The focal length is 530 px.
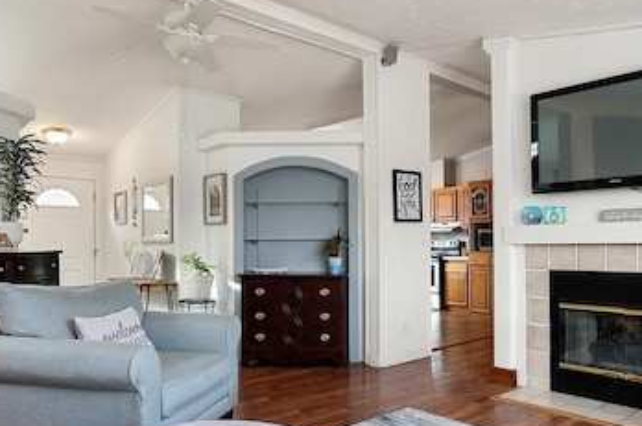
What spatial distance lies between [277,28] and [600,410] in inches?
133

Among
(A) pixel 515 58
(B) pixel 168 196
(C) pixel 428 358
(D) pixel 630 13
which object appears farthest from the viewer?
(B) pixel 168 196

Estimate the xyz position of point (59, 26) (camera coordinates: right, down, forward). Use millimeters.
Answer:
(-2007, -1427, 4435)

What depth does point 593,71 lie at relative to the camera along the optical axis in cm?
358

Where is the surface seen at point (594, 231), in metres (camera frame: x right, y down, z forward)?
(1.81, 0.13, 3.37)

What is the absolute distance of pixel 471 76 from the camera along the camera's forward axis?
523 cm

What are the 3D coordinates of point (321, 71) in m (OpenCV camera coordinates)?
(0.03, -1.35, 5.28)

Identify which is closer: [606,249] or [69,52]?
[606,249]

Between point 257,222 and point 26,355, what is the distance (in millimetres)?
3056

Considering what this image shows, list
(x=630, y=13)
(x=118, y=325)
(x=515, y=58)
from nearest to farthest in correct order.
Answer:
(x=118, y=325), (x=630, y=13), (x=515, y=58)

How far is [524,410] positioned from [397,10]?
2.77m

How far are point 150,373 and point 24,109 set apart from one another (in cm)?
385

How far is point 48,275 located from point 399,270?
2638 millimetres

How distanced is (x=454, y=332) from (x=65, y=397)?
467cm

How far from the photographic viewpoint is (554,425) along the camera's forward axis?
291 cm

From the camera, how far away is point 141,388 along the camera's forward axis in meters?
2.14

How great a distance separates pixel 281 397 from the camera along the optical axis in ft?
11.8

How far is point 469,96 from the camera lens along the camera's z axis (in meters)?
5.97

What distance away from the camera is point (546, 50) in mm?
3779

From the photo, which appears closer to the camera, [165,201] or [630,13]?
[630,13]

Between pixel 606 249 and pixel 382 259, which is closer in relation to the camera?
pixel 606 249

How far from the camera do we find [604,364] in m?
3.41

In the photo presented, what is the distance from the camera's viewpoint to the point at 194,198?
18.7ft
